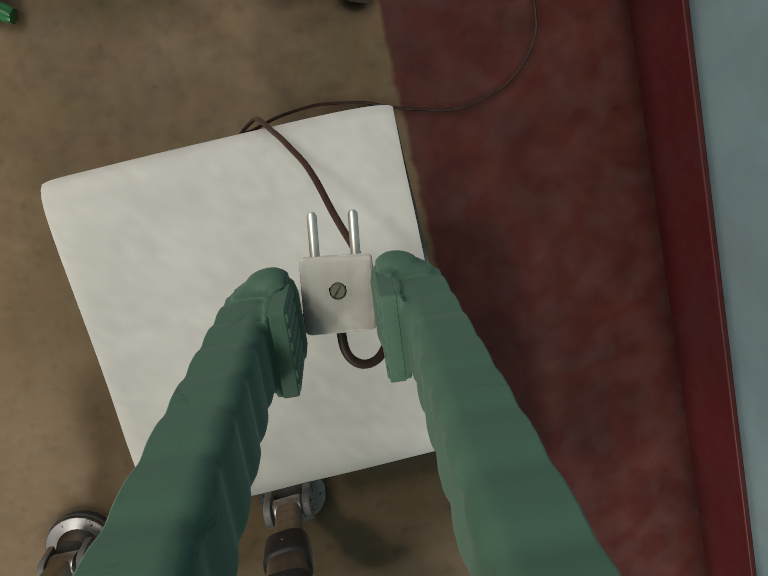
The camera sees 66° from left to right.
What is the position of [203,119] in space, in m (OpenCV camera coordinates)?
(-0.230, -0.215, 0.751)

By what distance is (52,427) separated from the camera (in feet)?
2.688

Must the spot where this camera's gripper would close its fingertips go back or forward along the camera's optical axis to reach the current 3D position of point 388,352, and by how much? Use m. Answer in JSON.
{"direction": "back", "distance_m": 0.031}

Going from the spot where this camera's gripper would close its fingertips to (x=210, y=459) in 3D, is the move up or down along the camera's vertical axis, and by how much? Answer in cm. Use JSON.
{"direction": "down", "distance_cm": 2.5}

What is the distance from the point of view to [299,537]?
684mm

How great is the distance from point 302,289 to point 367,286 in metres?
0.026

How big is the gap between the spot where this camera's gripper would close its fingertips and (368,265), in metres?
0.022

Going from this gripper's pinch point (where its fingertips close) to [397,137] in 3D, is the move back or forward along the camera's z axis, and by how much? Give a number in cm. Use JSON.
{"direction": "forward", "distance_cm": 21.5}

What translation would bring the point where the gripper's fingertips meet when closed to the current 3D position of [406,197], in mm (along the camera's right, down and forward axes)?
(35, -80, 224)

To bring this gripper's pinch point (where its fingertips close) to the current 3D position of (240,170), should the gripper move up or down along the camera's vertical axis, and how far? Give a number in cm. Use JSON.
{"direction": "up", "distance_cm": 9.9}

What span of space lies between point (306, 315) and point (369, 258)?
3.4 centimetres

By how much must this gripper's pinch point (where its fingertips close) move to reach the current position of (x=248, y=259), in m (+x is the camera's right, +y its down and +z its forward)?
(-0.089, -0.033, 0.233)

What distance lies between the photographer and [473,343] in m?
0.155

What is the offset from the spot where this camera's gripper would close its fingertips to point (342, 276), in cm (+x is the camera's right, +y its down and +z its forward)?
(0.2, -1.4, 0.0)

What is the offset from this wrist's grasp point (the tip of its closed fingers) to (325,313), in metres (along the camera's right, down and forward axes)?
(-0.005, 0.000, 0.001)

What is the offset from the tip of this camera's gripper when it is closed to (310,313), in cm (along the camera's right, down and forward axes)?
(-1.1, 0.0, 0.1)

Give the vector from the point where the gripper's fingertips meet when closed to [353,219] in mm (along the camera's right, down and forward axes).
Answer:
(6, -37, 3)

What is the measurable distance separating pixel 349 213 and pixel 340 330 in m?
0.047

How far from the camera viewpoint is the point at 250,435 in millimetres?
151

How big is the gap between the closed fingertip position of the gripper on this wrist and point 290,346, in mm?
38
